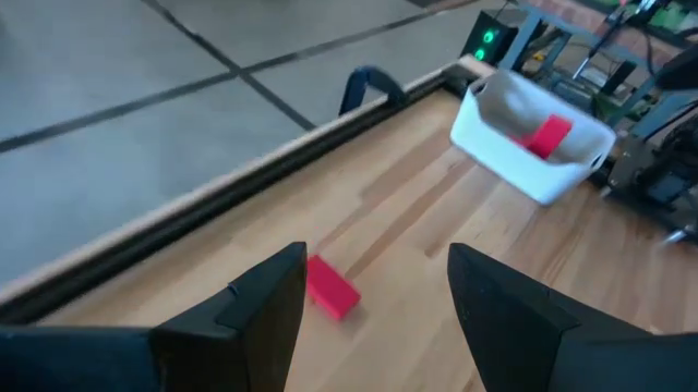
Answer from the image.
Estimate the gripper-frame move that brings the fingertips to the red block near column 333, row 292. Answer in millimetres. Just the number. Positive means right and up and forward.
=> (-27, -134, +177)
